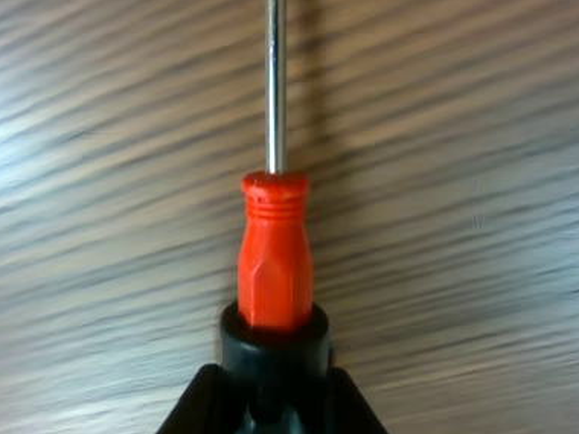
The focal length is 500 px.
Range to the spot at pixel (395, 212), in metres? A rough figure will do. 0.08 m.
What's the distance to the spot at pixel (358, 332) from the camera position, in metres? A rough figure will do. About 0.09 m.
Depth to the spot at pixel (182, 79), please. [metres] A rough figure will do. I'd estimate 0.08 m.
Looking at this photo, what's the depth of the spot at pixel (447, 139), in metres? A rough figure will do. 0.08 m, roughly.
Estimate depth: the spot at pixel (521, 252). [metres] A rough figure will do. About 0.09 m from the camera.
